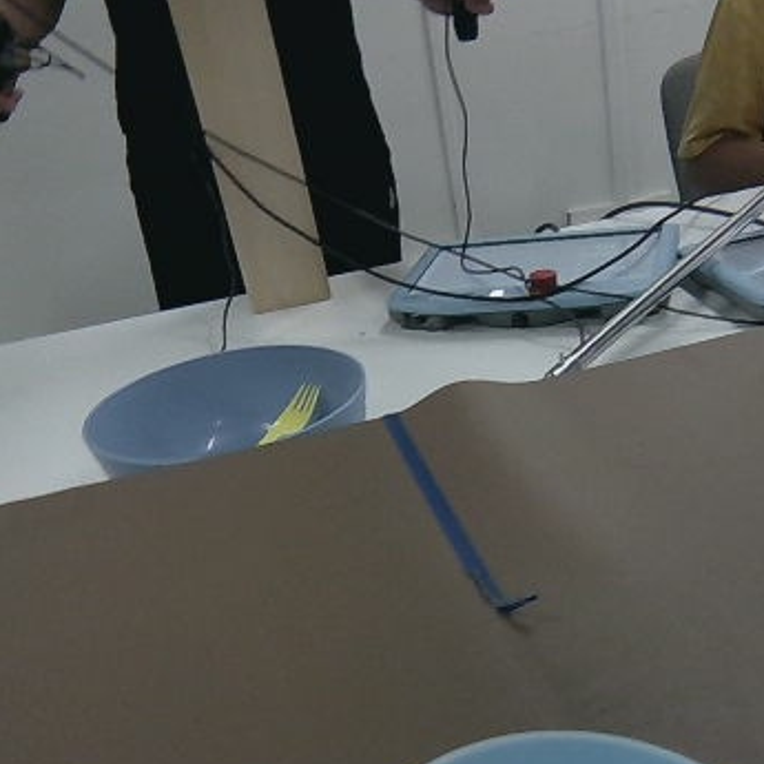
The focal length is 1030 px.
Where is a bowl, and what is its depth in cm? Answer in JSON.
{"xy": [207, 408], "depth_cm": 78.4}
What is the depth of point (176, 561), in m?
0.517
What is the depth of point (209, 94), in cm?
106.7
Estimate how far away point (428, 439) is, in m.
0.600
